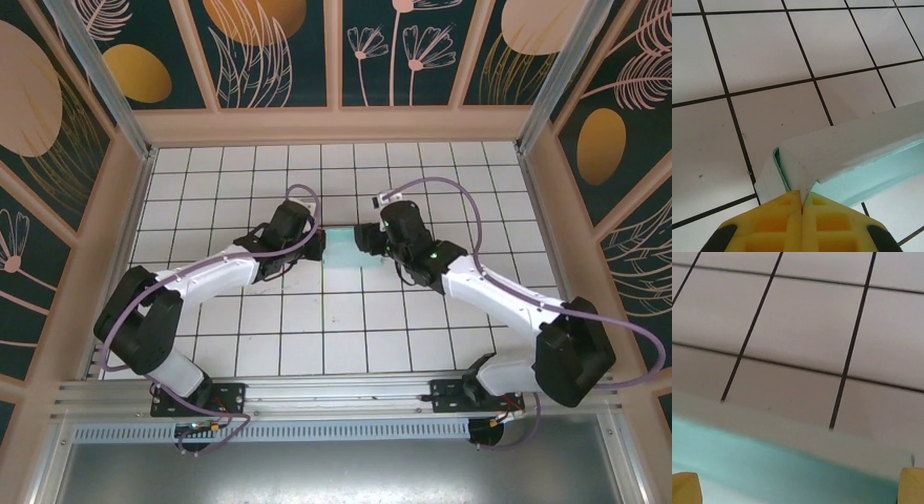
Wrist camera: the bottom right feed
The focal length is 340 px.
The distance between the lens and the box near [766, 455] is 14.6 centimeters.
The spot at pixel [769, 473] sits 14.7 centimeters from the camera.
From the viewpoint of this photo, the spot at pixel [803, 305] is 33.1 centimeters away.
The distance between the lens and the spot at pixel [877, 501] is 13.3 centimeters.
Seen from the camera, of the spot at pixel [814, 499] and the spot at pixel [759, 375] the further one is the spot at pixel [759, 375].
